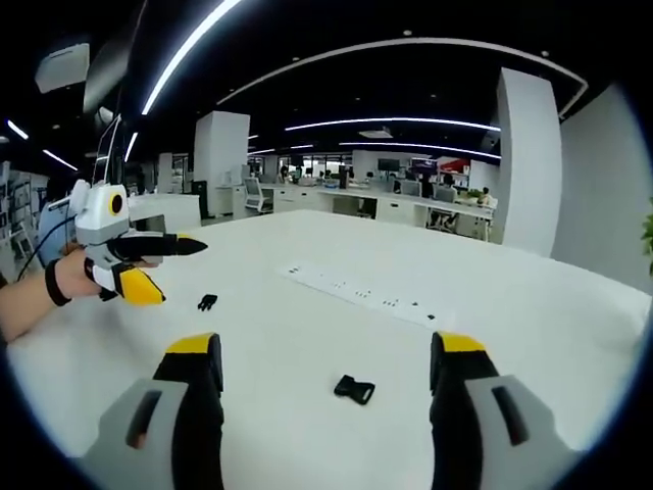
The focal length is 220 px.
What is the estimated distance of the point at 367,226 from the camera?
75.2 centimetres

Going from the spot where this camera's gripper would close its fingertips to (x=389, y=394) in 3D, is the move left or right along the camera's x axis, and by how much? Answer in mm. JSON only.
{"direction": "right", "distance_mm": 41}

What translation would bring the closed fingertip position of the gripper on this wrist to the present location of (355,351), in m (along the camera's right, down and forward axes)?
(0.018, 0.048, 0.063)

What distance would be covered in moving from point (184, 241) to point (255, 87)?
4.290m

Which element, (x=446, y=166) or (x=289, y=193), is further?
(x=446, y=166)

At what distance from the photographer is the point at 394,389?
5.67 inches

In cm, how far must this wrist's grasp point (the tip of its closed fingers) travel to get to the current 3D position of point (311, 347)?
8.6

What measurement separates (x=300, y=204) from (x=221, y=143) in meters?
2.774

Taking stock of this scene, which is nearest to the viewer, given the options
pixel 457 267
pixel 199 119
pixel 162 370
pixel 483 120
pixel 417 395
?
pixel 162 370

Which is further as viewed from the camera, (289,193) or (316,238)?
(289,193)

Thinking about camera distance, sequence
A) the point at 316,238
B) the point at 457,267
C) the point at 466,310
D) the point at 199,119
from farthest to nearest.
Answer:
the point at 199,119 > the point at 316,238 > the point at 457,267 > the point at 466,310

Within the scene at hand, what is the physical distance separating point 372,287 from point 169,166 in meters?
6.326

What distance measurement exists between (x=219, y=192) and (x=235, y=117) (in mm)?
1788

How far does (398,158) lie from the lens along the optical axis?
189.88 inches

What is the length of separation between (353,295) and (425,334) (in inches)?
4.60

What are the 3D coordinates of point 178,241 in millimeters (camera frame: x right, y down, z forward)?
(-193, -5, 236)

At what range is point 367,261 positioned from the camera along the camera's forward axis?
16.60 inches

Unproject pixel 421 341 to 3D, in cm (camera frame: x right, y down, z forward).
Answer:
(10.4, 10.4, 20.0)

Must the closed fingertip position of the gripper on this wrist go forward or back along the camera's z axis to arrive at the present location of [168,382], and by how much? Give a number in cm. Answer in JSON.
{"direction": "back", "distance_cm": 7.1}

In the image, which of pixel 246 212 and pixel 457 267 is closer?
pixel 457 267

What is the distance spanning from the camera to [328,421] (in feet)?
0.387

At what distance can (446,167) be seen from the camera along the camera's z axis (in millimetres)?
4575

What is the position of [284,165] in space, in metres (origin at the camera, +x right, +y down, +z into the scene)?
(-1.004, -1.944, 4.957)

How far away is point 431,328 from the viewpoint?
0.219 m

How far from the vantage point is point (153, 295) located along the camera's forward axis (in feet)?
0.458

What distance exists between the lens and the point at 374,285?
325 millimetres

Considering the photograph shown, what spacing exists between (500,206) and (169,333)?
9.025 ft
